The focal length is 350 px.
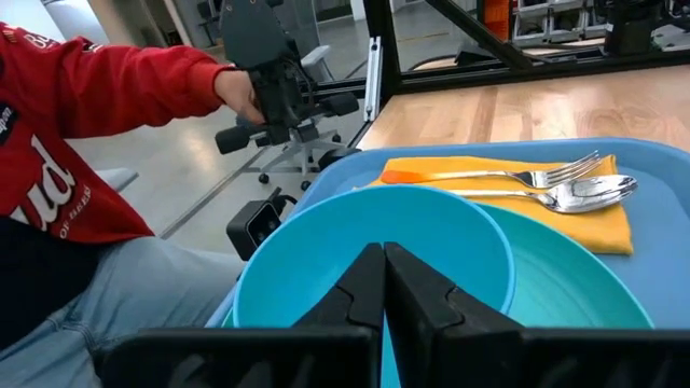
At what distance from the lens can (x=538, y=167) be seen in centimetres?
34.4

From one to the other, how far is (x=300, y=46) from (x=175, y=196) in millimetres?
1330

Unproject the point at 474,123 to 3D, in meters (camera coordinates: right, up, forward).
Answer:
(0.178, 0.102, 0.483)

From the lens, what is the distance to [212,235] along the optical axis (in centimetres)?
191.4

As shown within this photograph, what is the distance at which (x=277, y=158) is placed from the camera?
2.487 meters

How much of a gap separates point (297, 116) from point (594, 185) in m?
0.300

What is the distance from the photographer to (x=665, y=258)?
9.43 inches

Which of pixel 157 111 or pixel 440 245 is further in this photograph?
pixel 157 111

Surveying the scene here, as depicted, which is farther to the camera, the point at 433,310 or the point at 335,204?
the point at 335,204

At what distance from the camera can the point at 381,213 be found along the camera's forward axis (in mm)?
250

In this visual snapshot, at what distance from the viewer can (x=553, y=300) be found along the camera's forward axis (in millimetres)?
221

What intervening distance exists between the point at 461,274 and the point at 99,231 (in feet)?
1.781

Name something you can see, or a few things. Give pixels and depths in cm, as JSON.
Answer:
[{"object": "spoon", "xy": [583, 194], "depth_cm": 28.0}, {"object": "turquoise plate", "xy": [570, 281], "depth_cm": 21.8}, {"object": "bowl", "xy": [322, 248], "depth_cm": 25.4}, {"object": "red sleeve", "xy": [97, 97], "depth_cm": 47.1}, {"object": "fork", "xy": [507, 171], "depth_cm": 34.2}]

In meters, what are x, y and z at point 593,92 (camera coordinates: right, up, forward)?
(0.336, 0.142, 0.470)

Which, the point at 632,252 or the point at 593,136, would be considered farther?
the point at 593,136

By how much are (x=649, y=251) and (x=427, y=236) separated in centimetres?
16.3

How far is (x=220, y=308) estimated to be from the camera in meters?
0.276

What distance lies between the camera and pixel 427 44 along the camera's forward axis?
12.438 ft
